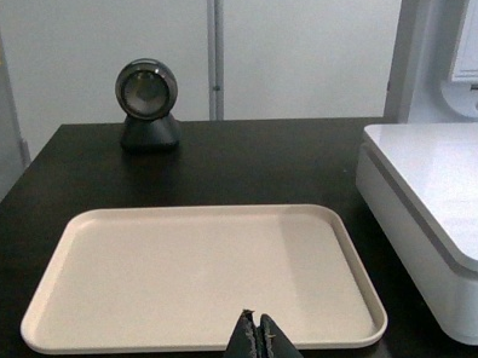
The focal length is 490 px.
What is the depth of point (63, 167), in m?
0.71
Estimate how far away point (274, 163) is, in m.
0.70
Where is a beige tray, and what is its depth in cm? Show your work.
Location: (140, 279)
Edges: (40, 282), (366, 275)
Apparent size = √((366 − 40)² + (282 − 275)²) = 326 px
Actual size ≈ 30.5 cm
Distance from the camera = focal length × actual size ÷ apparent size = 490 × 30.5 ÷ 326 = 45.8 cm
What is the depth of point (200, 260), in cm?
50.1
